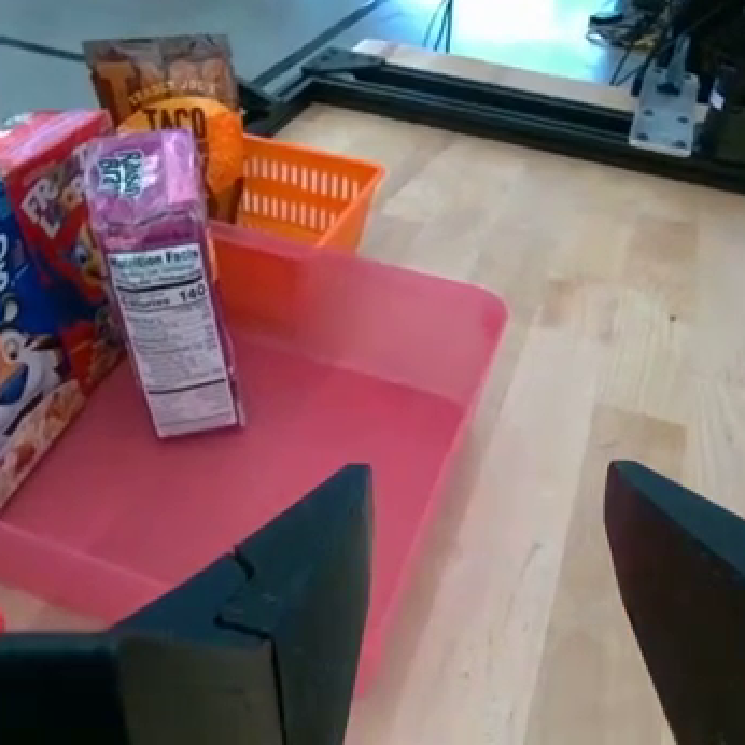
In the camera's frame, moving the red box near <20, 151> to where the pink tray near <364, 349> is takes 12.9 cm right, 7.7 cm down and 9.6 cm forward.
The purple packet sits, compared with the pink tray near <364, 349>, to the left in the photo.
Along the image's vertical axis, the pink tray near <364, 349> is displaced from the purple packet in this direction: down.
